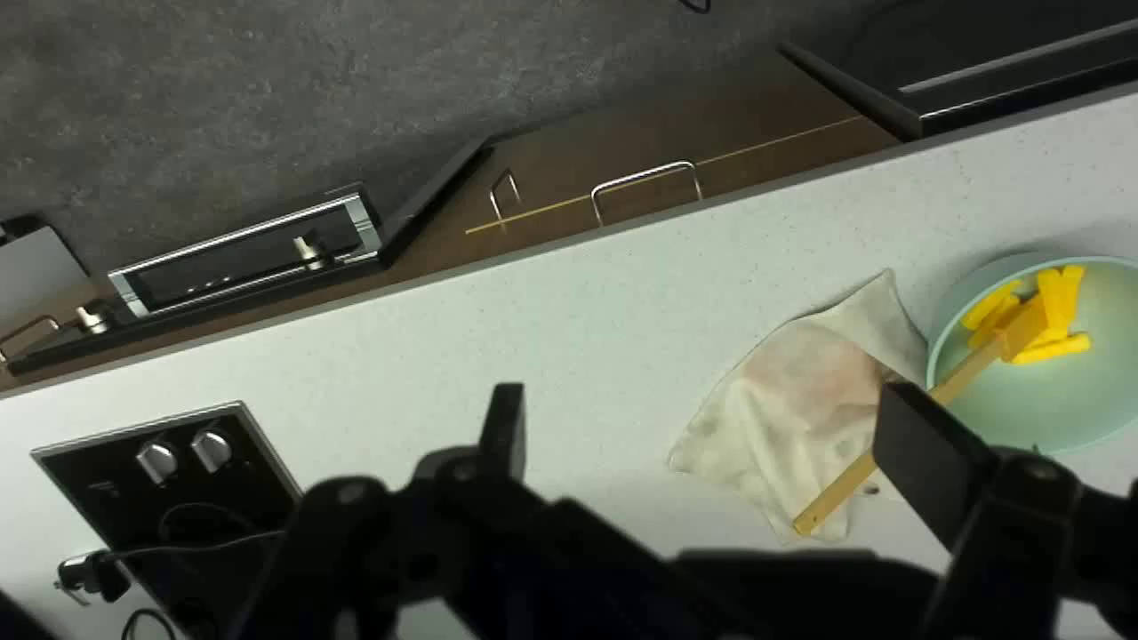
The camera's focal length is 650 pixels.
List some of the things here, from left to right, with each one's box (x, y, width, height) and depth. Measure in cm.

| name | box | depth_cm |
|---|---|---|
| black cooktop | [33, 403, 267, 237] | 76.5 |
| brown cabinet drawer | [448, 52, 448, 176] | 79.9 |
| white cloth | [668, 270, 258, 271] | 61.2 |
| wooden spatula | [793, 295, 254, 241] | 51.3 |
| light green bowl | [926, 252, 212, 202] | 53.8 |
| yellow food stick | [961, 279, 61, 52] | 53.8 |
| yellow food stick | [968, 293, 53, 57] | 53.0 |
| yellow food stick | [1012, 332, 80, 32] | 53.1 |
| yellow food stick | [1037, 268, 36, 67] | 51.2 |
| yellow food stick | [1062, 265, 24, 57] | 50.4 |

